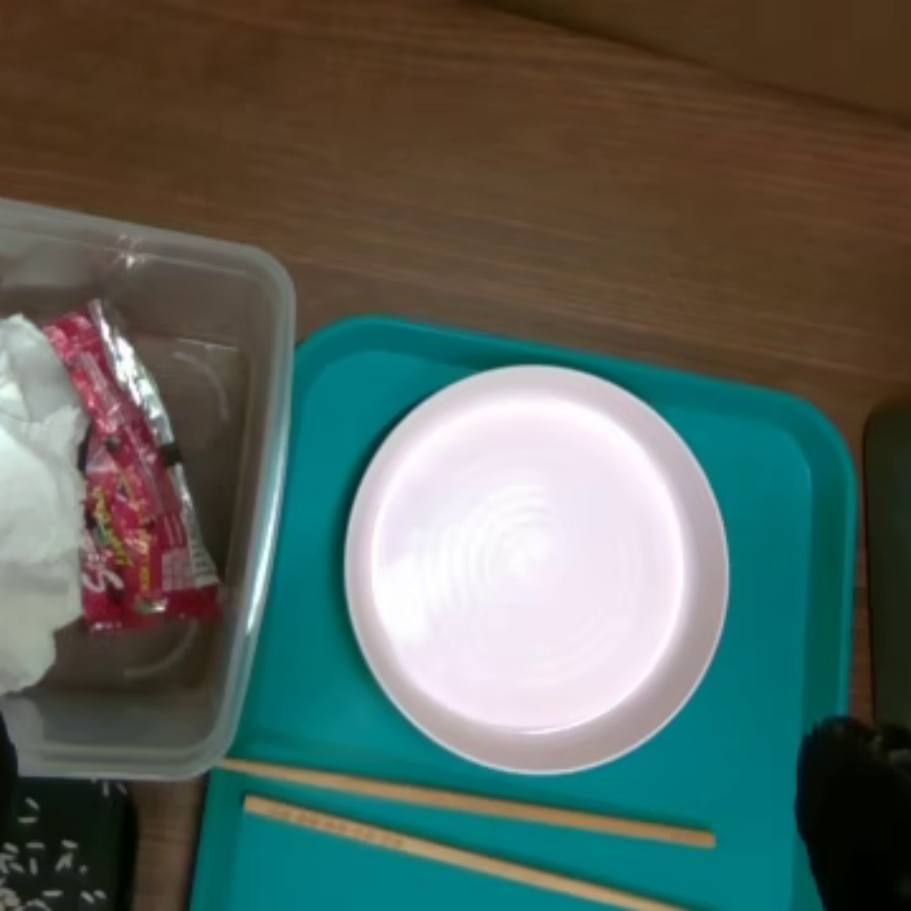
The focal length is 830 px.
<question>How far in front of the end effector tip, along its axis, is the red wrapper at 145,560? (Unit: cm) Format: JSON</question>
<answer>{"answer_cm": 22.7}</answer>
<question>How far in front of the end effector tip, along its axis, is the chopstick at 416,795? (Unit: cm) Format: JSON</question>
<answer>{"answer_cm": 19.6}</answer>
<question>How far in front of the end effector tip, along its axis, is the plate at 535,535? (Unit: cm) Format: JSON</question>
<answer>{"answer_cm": 27.2}</answer>
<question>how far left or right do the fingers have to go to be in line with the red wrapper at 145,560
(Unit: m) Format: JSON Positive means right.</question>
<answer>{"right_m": -0.113}</answer>
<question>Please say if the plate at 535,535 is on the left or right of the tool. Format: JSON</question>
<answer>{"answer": "right"}</answer>
